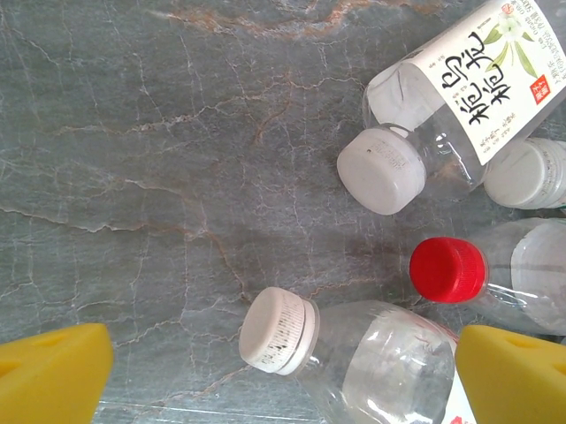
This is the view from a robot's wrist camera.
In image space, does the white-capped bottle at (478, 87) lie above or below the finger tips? Above
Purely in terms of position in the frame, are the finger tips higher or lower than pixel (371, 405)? Higher
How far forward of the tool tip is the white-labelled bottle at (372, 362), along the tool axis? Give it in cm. Approximately 2.9 cm
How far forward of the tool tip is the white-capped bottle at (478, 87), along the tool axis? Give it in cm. Approximately 10.1 cm
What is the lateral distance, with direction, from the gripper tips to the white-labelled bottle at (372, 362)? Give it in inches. 1.4 in right
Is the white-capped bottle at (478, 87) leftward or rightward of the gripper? Right
